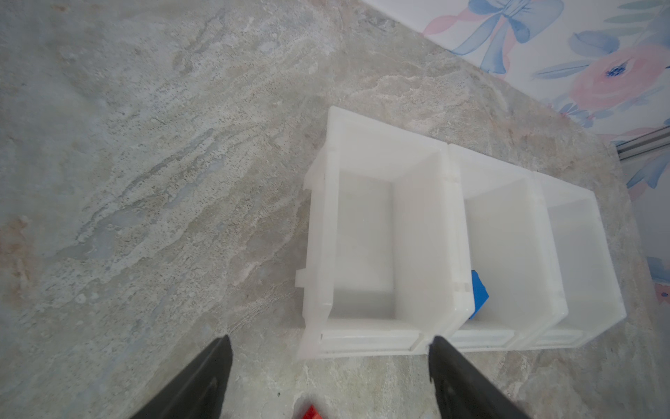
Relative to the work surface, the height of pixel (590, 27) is 10.1 centimeters.
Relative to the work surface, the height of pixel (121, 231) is 0.0 centimeters.
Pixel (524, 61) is 2.6 centimeters above the work surface.
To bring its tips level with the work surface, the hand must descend 13.0 centimeters.
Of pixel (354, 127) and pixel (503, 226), pixel (503, 226) is lower.
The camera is 22.8 centimeters above the work surface.
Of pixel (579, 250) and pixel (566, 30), pixel (566, 30) is higher.
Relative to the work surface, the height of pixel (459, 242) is 7.9 centimeters.
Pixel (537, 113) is 0.0 centimeters above the work surface.
